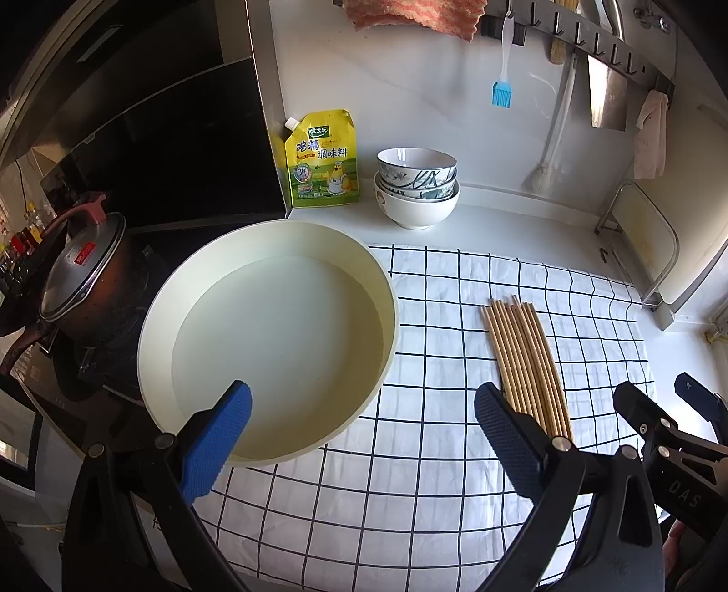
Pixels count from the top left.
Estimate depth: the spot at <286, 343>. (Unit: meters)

around 0.300m

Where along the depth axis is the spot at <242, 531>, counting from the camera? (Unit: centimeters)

around 19.2cm

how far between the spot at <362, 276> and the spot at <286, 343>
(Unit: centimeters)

around 11.9cm

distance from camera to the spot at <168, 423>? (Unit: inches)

around 7.9in

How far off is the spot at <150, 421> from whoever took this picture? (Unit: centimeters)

around 26.2cm

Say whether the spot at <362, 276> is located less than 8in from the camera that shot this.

no

